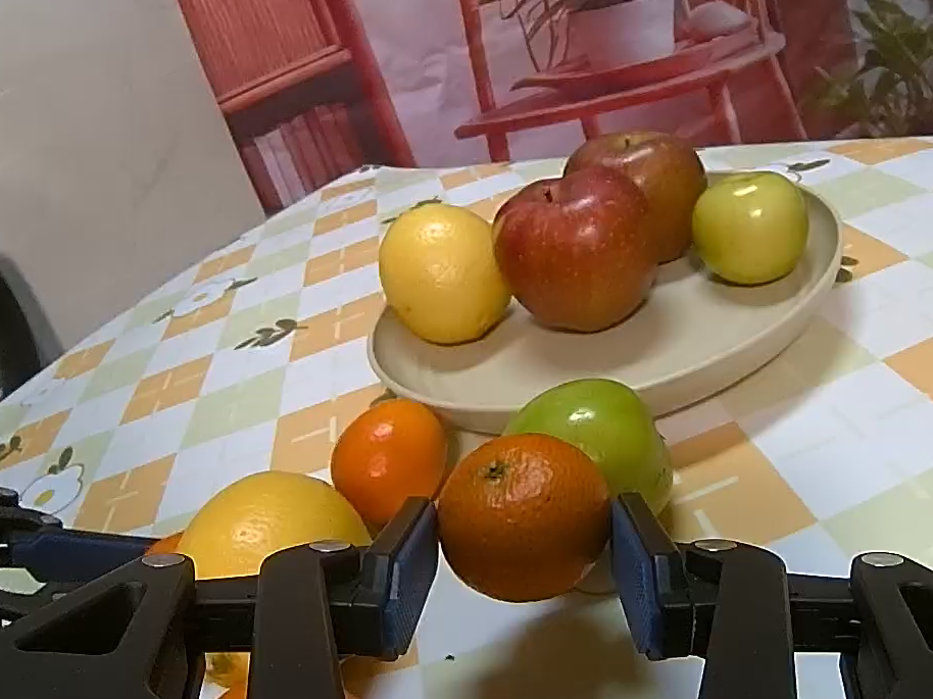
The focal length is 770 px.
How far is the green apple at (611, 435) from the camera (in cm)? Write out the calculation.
Actual size ≈ 3.9 cm
Edges: (539, 394), (672, 471)
Size in pixels = sqrt((672 - 539)^2 + (471 - 394)^2) = 154 px
Depth = focal length * actual size / size in pixels = 770 * 3.9 / 154 = 19.5 cm
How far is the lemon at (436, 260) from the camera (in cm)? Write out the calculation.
Actual size ≈ 6.2 cm
Edges: (420, 205), (461, 341)
Size in pixels = sqrt((461 - 420)^2 + (341 - 205)^2) = 142 px
Depth = focal length * actual size / size in pixels = 770 * 6.2 / 142 = 33.6 cm
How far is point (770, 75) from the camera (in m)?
0.96
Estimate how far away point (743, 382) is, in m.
0.25
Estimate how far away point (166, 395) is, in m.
0.40
